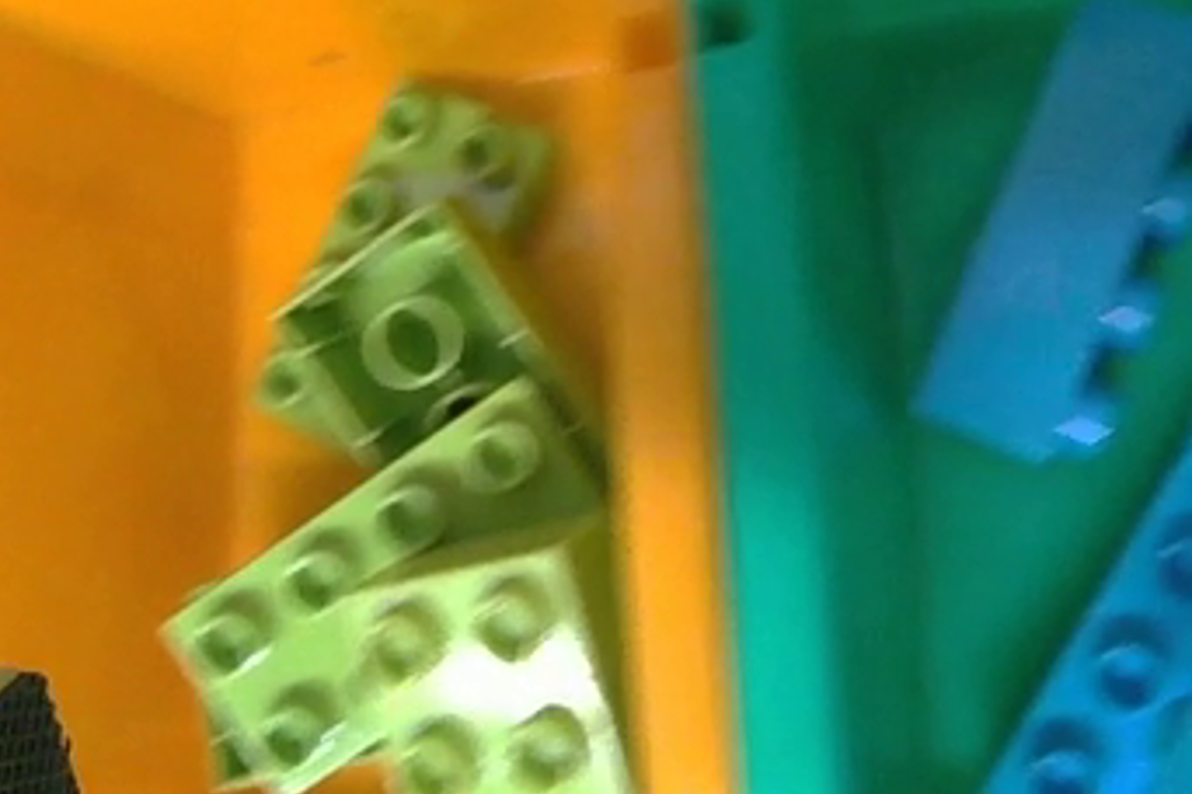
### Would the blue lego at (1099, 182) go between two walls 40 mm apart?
Yes.

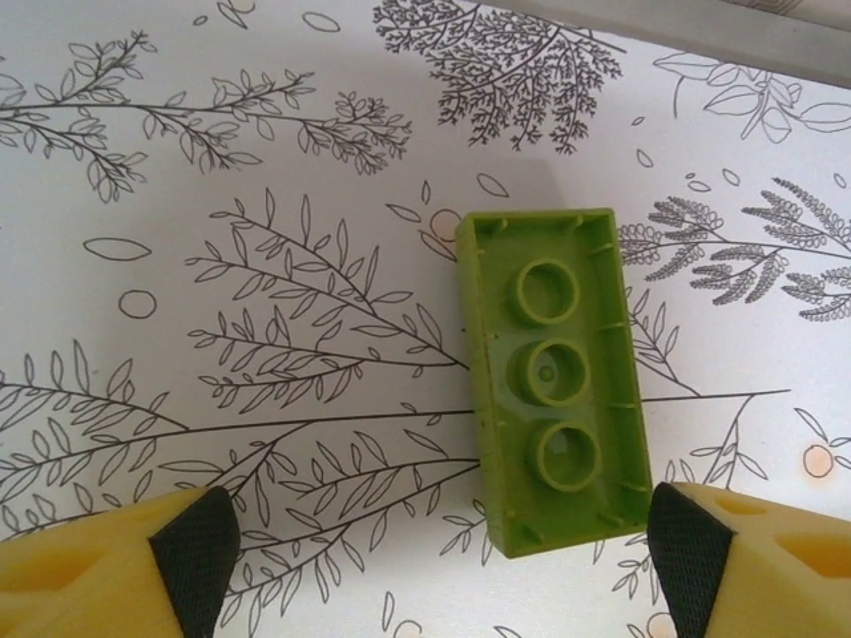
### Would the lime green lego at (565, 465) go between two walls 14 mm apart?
No.

